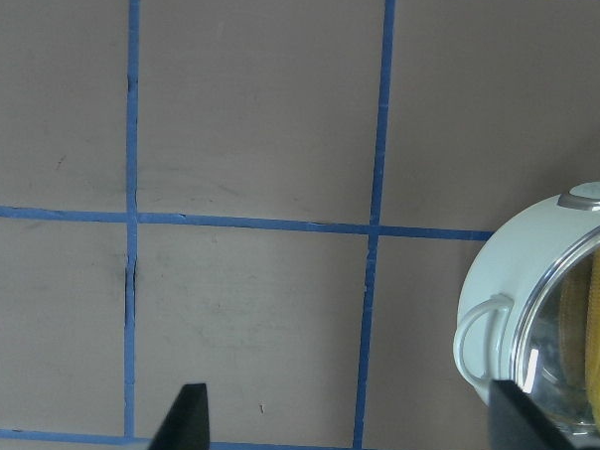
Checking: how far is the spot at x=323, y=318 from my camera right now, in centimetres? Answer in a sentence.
The spot at x=323, y=318 sits about 46.7 cm away.

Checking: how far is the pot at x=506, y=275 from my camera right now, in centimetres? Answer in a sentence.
The pot at x=506, y=275 sits about 36.4 cm away.

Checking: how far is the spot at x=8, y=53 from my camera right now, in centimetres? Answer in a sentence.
The spot at x=8, y=53 sits about 44.1 cm away.

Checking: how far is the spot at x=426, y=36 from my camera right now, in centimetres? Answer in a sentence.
The spot at x=426, y=36 sits about 43.4 cm away.

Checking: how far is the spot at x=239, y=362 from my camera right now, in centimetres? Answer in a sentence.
The spot at x=239, y=362 sits about 47.4 cm away.

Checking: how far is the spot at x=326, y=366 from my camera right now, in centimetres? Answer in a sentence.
The spot at x=326, y=366 sits about 47.3 cm away.

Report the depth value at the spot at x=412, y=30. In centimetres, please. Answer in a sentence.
That's 43.3 cm.

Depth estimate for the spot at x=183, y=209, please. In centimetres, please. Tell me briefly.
About 45.6 cm.

